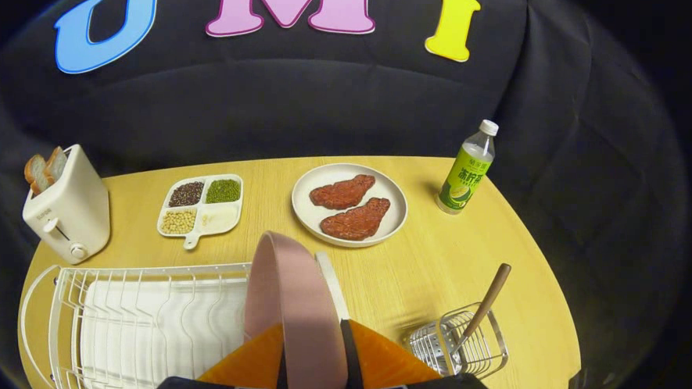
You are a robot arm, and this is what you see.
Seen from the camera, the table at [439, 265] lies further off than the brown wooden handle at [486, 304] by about 150mm.
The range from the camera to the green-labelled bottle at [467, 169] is 398mm.
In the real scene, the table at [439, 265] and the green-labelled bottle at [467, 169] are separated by 185mm, point to point.
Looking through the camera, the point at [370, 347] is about 97mm away.
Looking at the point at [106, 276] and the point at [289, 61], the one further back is the point at [289, 61].
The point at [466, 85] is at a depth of 628mm.
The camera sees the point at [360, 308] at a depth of 297mm.
